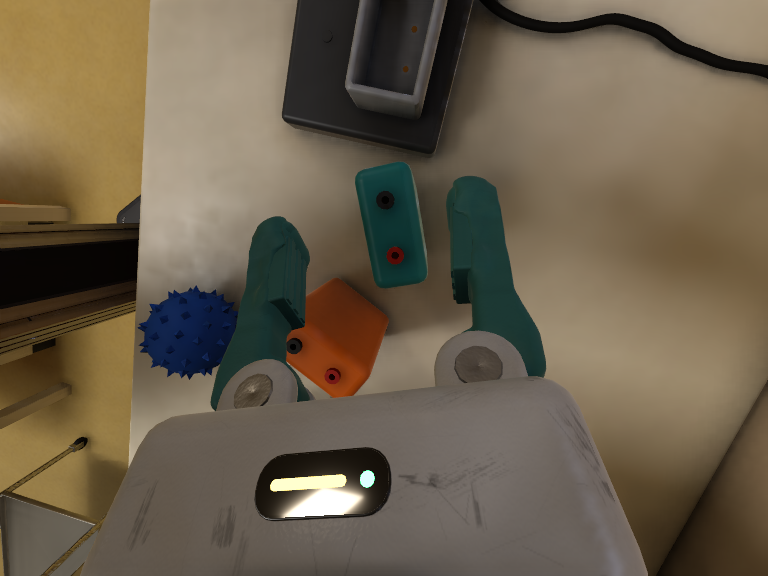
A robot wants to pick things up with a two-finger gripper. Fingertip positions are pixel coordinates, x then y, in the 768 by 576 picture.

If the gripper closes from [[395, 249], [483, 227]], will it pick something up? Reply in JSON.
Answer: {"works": false, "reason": "finger_hits_object"}

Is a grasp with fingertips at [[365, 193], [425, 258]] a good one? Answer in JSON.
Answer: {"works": false, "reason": "too_narrow"}

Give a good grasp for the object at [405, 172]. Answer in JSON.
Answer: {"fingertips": [[353, 234], [439, 217]]}

